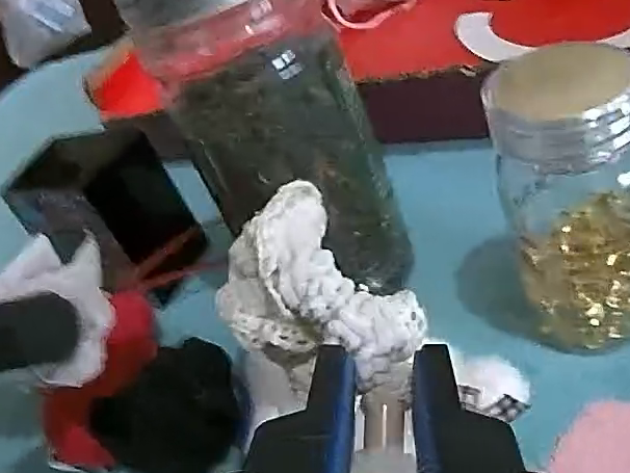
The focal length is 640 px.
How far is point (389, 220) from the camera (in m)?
0.212
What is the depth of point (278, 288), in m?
0.123
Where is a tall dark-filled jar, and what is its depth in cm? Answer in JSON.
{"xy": [235, 37], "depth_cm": 16.0}
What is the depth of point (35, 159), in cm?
26.0
